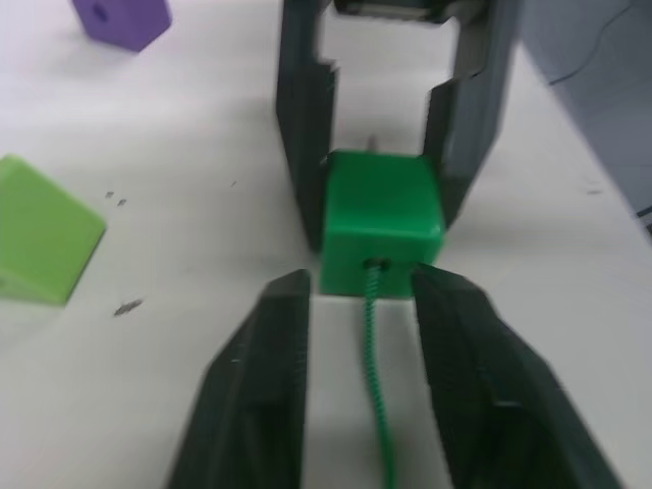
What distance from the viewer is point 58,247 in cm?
10.8

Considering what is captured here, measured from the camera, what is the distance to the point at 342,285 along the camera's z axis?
11.0cm

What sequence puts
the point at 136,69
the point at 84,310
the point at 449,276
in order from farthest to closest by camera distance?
the point at 136,69 > the point at 84,310 > the point at 449,276

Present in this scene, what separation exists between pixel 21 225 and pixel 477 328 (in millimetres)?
110

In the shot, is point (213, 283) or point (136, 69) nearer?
point (213, 283)

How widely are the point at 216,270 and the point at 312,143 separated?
4.6 cm

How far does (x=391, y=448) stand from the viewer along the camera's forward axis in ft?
0.301

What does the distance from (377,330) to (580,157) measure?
10.9cm

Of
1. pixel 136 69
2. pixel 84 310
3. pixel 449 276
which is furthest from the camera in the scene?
pixel 136 69

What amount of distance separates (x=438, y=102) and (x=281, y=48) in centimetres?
4.5

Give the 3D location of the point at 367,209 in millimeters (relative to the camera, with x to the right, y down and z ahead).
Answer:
(10, -8, 98)

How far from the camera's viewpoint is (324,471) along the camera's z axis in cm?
8.9

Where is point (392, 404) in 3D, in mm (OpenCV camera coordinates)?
(16, 39, 97)

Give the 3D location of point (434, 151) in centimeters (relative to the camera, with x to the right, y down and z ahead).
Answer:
(3.0, -2.5, 10.9)

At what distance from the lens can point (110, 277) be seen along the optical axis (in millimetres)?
116

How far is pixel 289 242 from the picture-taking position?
124 millimetres

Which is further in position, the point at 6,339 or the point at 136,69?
the point at 136,69

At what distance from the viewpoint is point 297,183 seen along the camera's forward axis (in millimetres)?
109

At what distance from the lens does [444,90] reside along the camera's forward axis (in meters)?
0.106

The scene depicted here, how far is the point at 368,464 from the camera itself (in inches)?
3.53

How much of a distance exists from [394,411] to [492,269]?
5.3 cm

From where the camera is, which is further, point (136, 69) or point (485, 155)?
point (136, 69)
